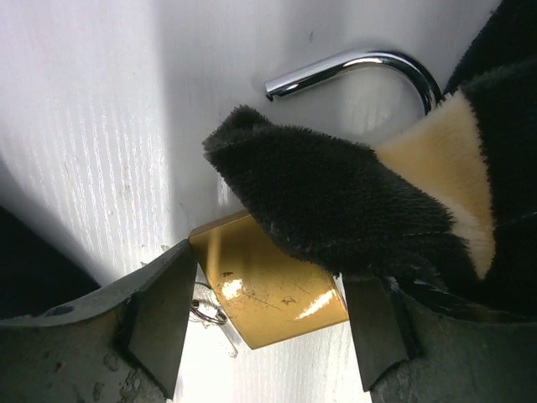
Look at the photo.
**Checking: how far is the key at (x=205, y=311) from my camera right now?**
Approx. 159 millimetres.

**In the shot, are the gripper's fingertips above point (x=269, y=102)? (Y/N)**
N.

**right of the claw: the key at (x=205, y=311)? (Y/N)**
N.

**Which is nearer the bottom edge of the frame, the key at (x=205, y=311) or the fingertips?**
The key at (x=205, y=311).

